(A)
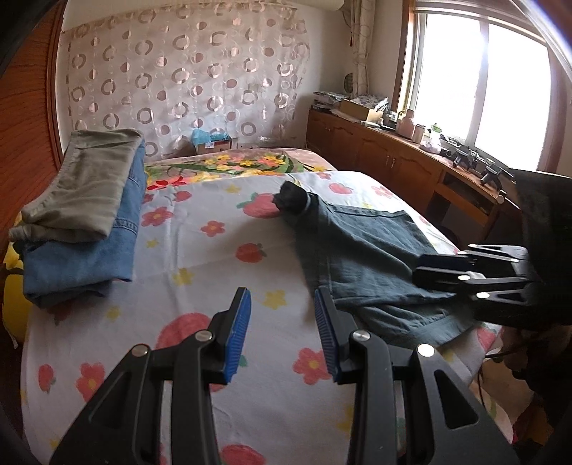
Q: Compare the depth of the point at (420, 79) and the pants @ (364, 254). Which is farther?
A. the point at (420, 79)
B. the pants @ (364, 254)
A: A
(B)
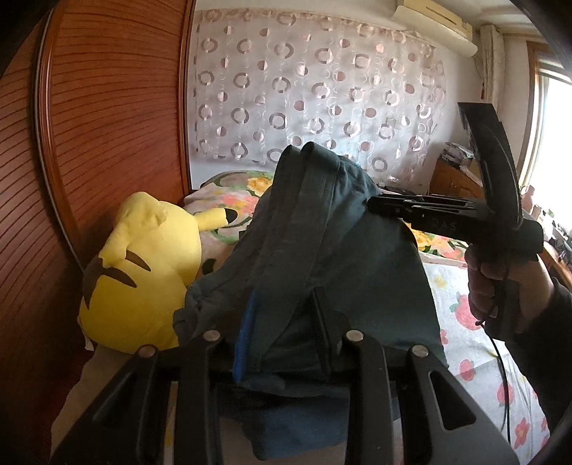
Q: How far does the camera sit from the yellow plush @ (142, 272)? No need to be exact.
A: 0.3m.
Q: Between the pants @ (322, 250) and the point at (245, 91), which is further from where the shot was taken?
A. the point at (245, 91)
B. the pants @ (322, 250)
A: A
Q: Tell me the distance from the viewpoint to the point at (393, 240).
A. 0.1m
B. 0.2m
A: B
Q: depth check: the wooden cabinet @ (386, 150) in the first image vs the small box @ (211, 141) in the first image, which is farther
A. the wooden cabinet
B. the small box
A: B
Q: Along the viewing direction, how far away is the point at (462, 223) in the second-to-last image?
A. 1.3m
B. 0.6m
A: A
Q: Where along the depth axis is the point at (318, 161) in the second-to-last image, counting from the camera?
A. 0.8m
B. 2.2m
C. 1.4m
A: C
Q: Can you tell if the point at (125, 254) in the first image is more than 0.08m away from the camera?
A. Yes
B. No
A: A
